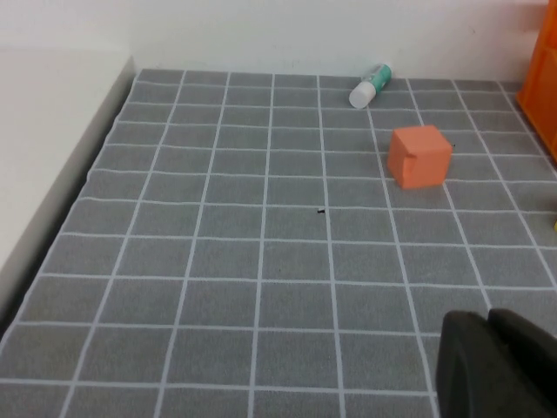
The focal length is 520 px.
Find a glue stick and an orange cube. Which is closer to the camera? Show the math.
Glue stick: at (362, 95), depth ≈ 52.5 cm
Orange cube: at (420, 151), depth ≈ 40.9 cm
Comparison: 40.9 < 52.5
Closer: orange cube
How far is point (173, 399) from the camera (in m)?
0.286
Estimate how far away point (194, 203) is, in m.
0.412
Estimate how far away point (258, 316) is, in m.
0.328
